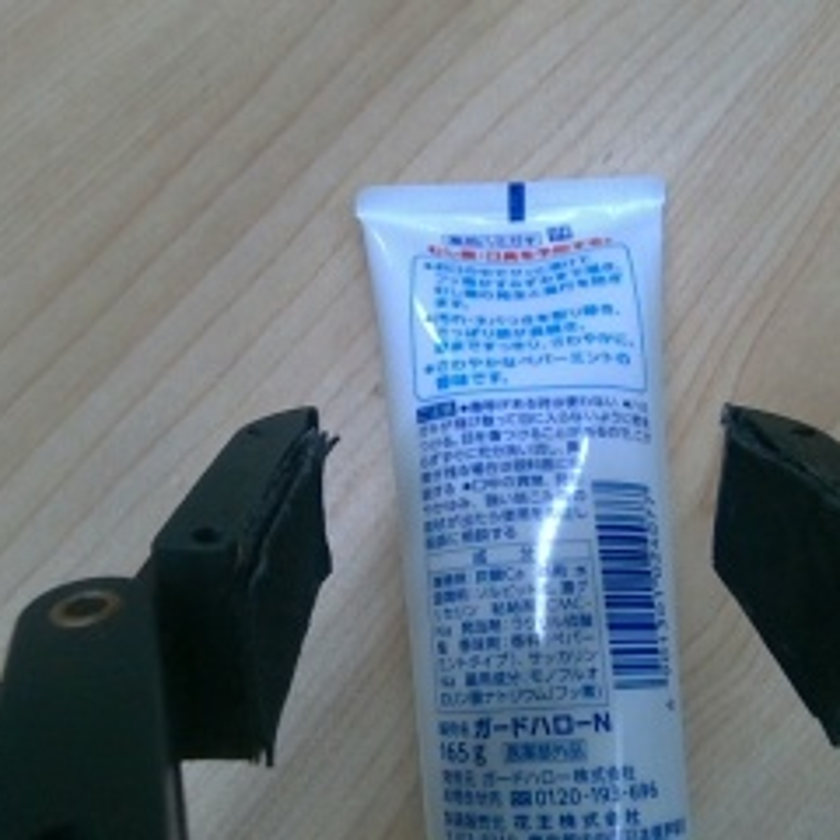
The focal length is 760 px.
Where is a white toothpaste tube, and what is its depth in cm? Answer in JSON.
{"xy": [523, 330], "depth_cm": 13.5}
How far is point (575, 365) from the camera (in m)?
0.129
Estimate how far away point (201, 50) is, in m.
0.169
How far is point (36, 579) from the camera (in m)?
0.148
